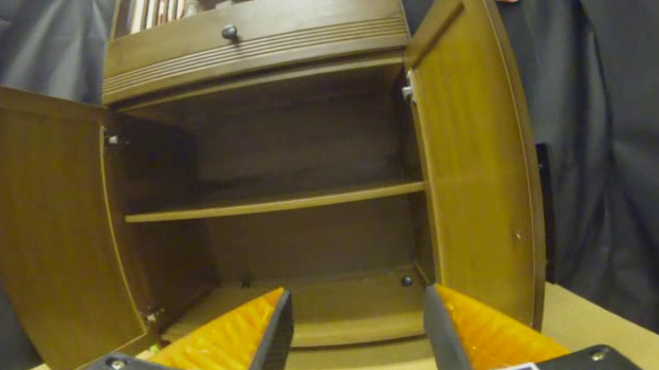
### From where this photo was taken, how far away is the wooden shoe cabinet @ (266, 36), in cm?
44.6

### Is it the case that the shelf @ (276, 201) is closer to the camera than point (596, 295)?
Yes.

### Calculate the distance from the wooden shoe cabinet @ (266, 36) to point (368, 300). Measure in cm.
58.5

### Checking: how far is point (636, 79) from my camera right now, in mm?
568

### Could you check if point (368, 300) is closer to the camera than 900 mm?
Yes.

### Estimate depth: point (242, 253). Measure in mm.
833

